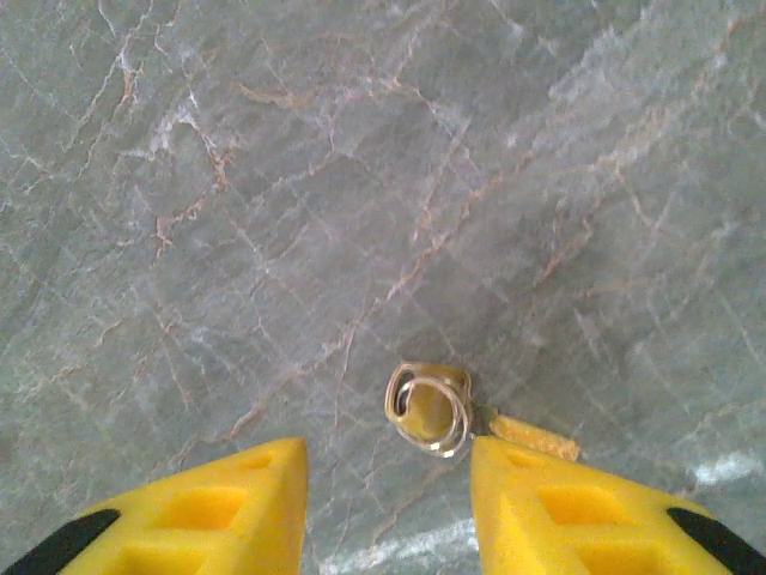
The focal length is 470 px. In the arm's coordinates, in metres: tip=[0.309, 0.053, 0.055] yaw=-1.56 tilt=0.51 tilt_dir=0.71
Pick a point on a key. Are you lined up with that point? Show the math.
Key: at (427, 407)
Spot straight below the gripper: (430, 409)
Error right in the picture ≈ -0.001 m
Error up in the picture ≈ 0.000 m
Picture right, in the arm's axes = (cos(yaw), sin(yaw)) = (cos(-1.56), sin(-1.56)) = (0.011, -1.000)
Picture up, in the arm's axes = (-sin(yaw), cos(yaw)) = (1.000, 0.011)
Move = error right × picture right + error up × picture up = -0.001 × (0.011, -1.000) + 0.000 × (1.000, 0.011) = (0.000, 0.001) m
New position = tip + move = (0.309, 0.053) + (0.000, 0.001) = (0.309, 0.054) m
Distance to move = √(0.000² + 0.001²) = 0.001 m
Lined up (within 0.02 m)? 0.001 < 0.02, so yes
